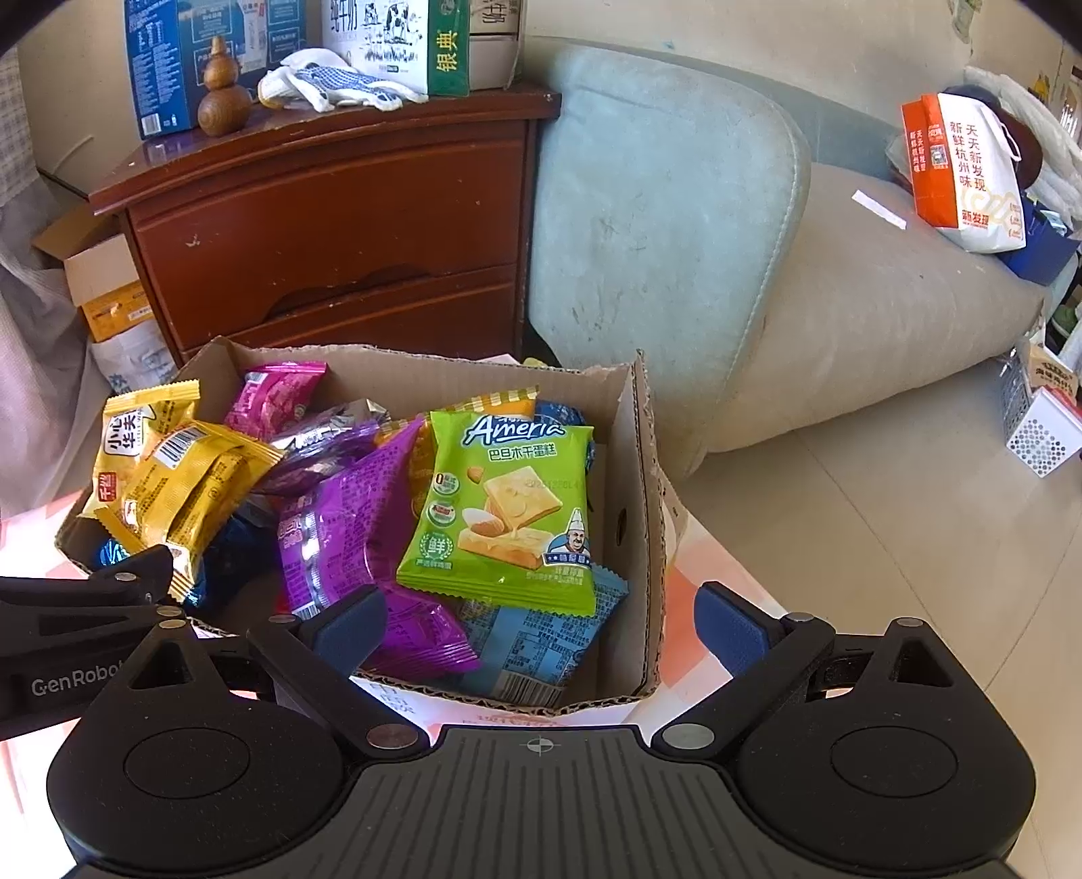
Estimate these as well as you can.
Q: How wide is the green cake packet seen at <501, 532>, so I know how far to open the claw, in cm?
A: about 6.0 cm
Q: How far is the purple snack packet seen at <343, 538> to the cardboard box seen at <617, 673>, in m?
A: about 0.119 m
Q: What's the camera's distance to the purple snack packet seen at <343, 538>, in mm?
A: about 189 mm
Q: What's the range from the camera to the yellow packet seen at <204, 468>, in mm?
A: about 183 mm
